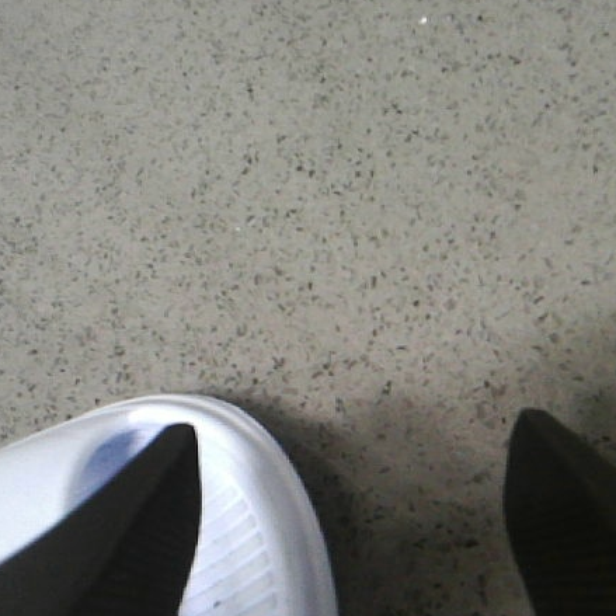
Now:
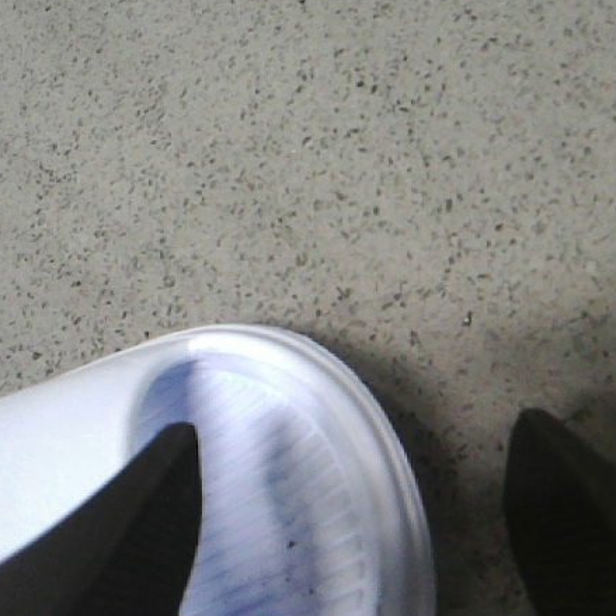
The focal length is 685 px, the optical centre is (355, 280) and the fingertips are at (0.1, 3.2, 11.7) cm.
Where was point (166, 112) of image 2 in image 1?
[123, 190]
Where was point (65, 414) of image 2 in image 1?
[10, 485]
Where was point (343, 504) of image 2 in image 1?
[262, 564]
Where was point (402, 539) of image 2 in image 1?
[312, 597]
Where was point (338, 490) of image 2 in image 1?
[259, 552]
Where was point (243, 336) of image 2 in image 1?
[179, 407]
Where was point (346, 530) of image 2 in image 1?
[264, 588]
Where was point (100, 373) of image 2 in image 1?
[47, 442]
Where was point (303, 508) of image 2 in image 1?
[228, 570]
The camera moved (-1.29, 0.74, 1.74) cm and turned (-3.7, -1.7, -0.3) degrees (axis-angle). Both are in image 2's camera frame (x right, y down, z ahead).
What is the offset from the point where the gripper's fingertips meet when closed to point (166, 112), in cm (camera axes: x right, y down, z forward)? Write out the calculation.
Same point in image 1: (123, 190)
Lens distortion: small
Without the rotation = (123, 190) rotated by (3.7, 1.7, 0.3) degrees = (144, 144)
Disparity in y = 144 - 112 = 32 px
Pixels from centre = 144 - 280 = -136 px
Depth = (focal length * move down - pixels from centre * move ahead) / disparity = (685 * 0.74 - (-136) * 1.74) / 32 = (506.9 - (-236.64)) / 32 = 743.54 / 32 = 23.2 cm
Right of the camera = (x - centre x) * depth / focal length = (166 - 355) * 23.2 / 685 = -6.4 cm
Down from the camera = (y - centre y) * depth / focal length = (112 - 280) * 23.2 / 685 = -5.7 cm
Offset = (right, down, depth) - fingertips = (-6.4, -5.7, 23.2) - (0.1, 3.2, 11.7) = (-6.5, -8.9, 11.5) cm
Between the fingers? no
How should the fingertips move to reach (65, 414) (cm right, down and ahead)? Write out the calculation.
Same point in image 1: (10, 485)
Lens distortion: small
Without the rotation = (10, 485) rotated by (3.7, 1.7, 0.3) degrees = (40, 433)
Disparity in x = 40 - 65 = -25 px
Pixels from centre = 40 - 355 = -315 px
Depth = (focal length * move right - pixels from centre * move ahead) / disparity = (685 * (-1.29) - (-315) * 1.74) / (-25) = (-883.65 - (-548.1)) / (-25) = -335.55 / (-25) = 13.4 cm
Right of the camera = (x - centre x) * depth / focal length = (65 - 355) * 13.4 / 685 = -5.7 cm
Down from the camera = (y - centre y) * depth / focal length = (414 - 280) * 13.4 / 685 = 2.6 cm
Offset = (right, down, depth) - fingertips = (-5.7, 2.6, 13.4) - (0.1, 3.2, 11.7) = (-5.8, -0.6, 1.7) cm
Between the fingers? no
